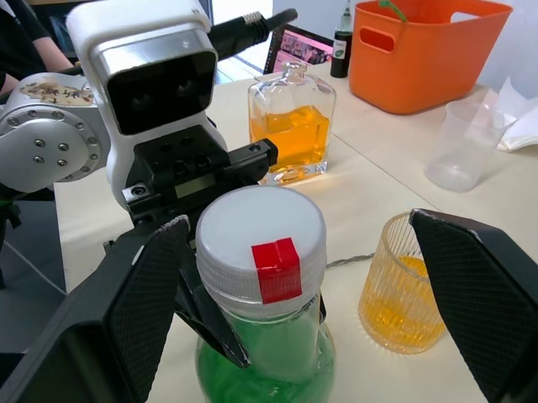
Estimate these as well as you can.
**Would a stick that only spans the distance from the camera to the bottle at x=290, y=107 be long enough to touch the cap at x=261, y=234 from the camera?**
yes

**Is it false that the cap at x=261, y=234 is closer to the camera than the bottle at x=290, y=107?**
no

